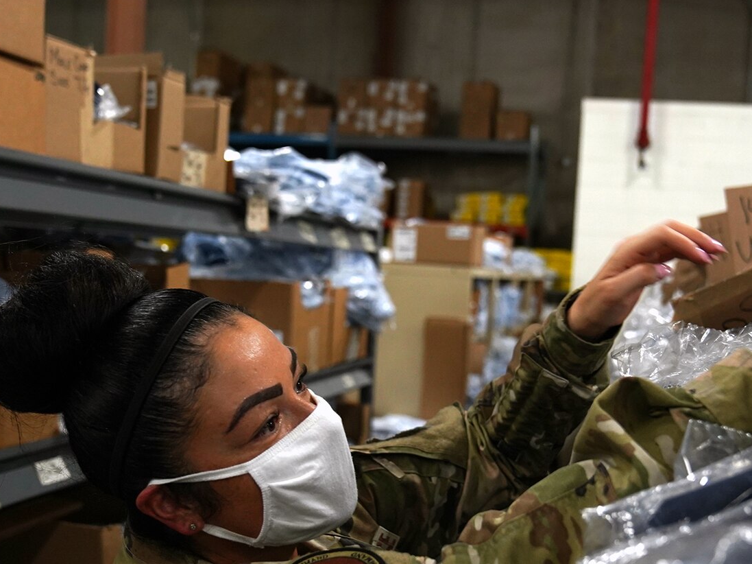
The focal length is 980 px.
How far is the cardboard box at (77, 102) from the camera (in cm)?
199.0
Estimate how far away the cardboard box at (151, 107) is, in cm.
239.8
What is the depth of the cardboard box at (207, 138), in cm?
276.4
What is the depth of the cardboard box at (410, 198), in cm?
721.5
